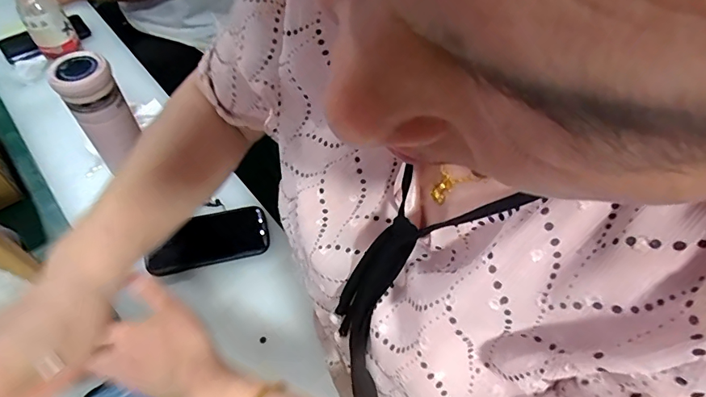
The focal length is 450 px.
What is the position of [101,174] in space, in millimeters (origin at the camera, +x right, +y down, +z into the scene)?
(-410, -39, 739)

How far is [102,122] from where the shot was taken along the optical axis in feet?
1.906

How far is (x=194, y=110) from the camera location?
1.261ft

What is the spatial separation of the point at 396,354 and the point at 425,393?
24mm

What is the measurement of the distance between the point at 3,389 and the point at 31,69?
32.84 inches

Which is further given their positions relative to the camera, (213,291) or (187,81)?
(213,291)

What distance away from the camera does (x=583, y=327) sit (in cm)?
18.2

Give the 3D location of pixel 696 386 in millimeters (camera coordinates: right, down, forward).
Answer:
(108, 59, 142)

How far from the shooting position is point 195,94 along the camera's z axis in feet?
1.285

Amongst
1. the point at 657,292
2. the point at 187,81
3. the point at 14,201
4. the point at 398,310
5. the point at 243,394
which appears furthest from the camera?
the point at 14,201

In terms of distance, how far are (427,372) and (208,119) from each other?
0.274 metres

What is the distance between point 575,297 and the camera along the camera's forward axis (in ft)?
0.582

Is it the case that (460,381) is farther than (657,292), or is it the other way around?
(460,381)

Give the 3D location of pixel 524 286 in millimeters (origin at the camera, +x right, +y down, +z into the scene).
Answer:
(73, 38, 193)

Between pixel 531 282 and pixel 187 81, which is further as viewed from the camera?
pixel 187 81

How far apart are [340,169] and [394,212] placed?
0.044 m

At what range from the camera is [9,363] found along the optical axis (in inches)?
9.43

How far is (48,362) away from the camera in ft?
0.830

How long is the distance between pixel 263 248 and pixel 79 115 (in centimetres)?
28.4

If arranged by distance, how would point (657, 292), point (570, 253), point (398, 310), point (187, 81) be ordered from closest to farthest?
1. point (657, 292)
2. point (570, 253)
3. point (398, 310)
4. point (187, 81)

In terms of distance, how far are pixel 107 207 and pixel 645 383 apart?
32.8 cm

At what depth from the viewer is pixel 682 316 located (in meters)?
0.150

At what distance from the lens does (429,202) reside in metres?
0.271
